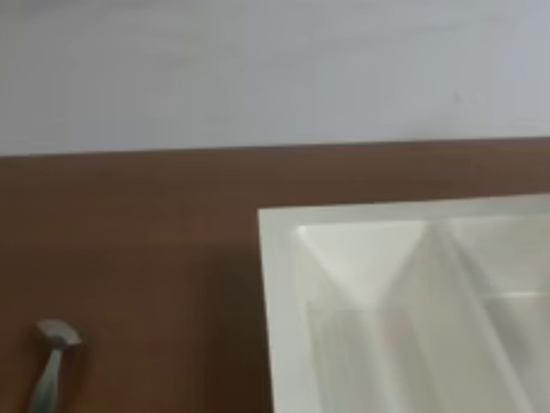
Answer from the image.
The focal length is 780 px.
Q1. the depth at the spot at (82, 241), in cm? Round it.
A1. 50 centimeters

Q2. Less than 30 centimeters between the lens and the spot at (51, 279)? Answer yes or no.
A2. No

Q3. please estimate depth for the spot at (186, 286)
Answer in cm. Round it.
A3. 45 centimeters

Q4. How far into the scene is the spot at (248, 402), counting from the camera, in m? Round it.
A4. 0.36 meters

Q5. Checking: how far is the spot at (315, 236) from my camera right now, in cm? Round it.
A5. 41 centimeters

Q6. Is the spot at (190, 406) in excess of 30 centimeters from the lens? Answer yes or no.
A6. Yes

